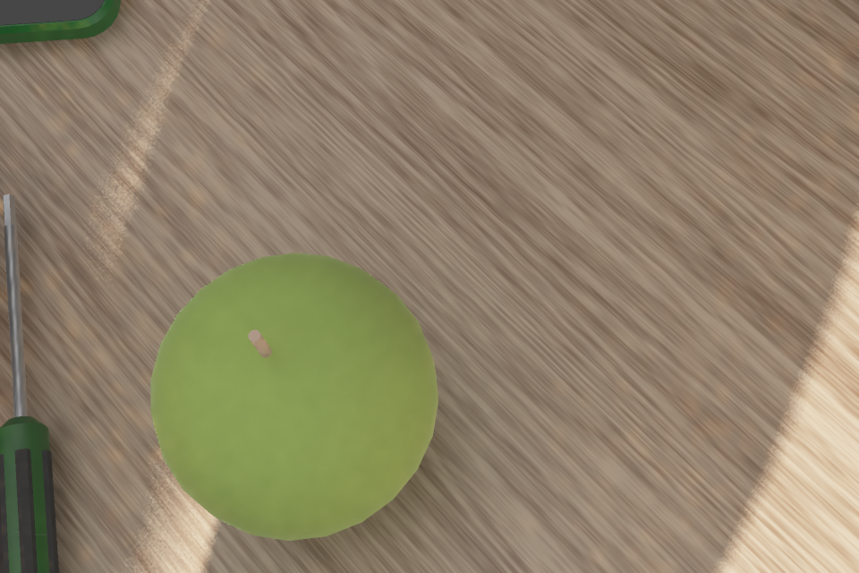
The spot at column 327, row 472 sits 240 mm from the camera.
Between the spot at column 618, row 377 and the spot at column 344, row 395, the more distant from the lens is the spot at column 618, row 377.
The camera is separated from the spot at column 252, row 70 by 341 mm.
Of the spot at column 240, row 359 and the spot at column 610, row 508, the camera is farther from the spot at column 610, row 508.
